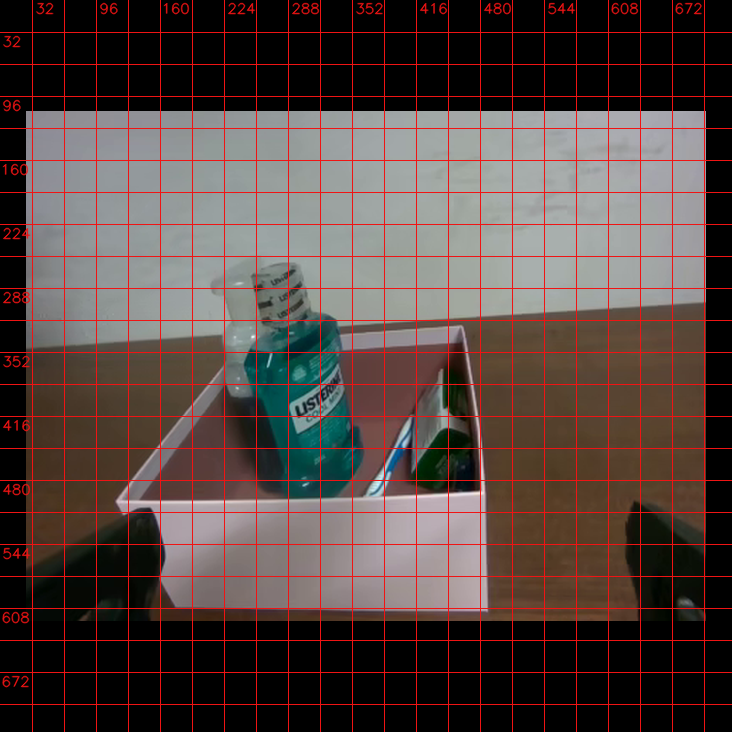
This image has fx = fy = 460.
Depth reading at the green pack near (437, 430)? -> 32.2 centimeters
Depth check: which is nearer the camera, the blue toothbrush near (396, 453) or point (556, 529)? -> point (556, 529)
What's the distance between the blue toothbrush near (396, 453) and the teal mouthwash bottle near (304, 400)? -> 11.3 centimeters
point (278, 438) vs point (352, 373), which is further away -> point (352, 373)
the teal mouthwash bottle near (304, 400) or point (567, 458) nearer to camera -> the teal mouthwash bottle near (304, 400)
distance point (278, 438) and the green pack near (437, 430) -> 11.0 centimeters
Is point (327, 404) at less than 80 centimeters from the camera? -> yes
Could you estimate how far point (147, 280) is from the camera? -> 66.9 centimeters
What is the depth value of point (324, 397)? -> 31.6 centimeters
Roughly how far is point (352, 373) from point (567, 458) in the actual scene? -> 19.0 centimeters
